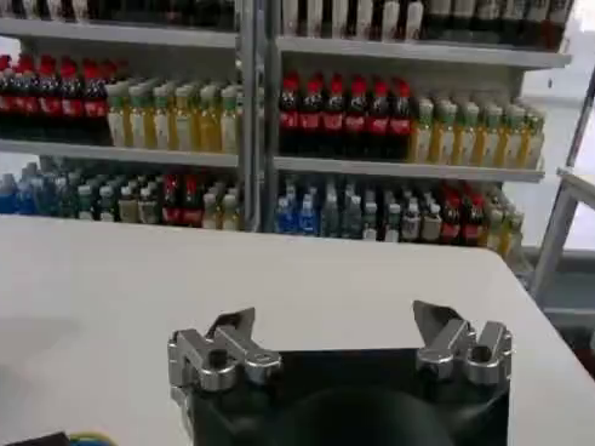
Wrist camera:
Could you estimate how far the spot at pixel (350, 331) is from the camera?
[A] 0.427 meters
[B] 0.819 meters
[A]
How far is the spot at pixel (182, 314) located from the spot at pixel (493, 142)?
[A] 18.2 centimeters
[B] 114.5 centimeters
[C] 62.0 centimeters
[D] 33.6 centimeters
[B]
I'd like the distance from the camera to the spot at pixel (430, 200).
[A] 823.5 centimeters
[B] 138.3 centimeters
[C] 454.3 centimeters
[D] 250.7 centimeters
[B]
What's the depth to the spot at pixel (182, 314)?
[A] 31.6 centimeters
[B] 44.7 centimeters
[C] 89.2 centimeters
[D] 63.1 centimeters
[B]
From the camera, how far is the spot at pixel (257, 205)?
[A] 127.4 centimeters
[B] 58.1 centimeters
[A]
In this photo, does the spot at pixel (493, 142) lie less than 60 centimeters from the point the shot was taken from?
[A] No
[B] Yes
[A]
